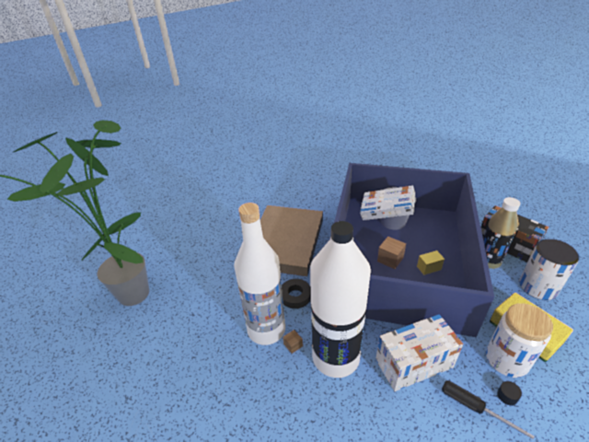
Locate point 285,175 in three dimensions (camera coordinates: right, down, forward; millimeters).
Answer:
(-28, -143, 1201)

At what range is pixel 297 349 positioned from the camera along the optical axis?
2.363 ft

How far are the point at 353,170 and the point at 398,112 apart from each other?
644 millimetres

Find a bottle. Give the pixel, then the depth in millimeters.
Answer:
(501, 232), 797 millimeters

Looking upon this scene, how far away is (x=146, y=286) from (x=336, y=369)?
1.448ft

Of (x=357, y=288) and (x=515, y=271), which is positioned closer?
(x=357, y=288)

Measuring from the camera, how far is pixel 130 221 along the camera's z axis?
2.663ft

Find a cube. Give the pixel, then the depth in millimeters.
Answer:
[391, 252], 846 millimeters

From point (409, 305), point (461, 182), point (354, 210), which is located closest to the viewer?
point (409, 305)

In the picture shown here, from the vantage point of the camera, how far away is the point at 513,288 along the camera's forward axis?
815 millimetres

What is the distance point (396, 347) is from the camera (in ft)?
2.078

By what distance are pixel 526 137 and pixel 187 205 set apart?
3.817ft

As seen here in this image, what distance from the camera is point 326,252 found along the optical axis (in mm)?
534

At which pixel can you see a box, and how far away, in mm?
[292,236], 928 mm

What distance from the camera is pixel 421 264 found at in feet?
2.784

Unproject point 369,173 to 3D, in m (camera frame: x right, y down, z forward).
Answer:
(0.198, -0.125, 1.009)

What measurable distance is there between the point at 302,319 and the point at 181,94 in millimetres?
1391

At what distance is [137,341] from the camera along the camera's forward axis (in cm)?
75.3

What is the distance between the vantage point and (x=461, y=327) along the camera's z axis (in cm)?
72.0

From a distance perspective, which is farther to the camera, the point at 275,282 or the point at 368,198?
the point at 368,198
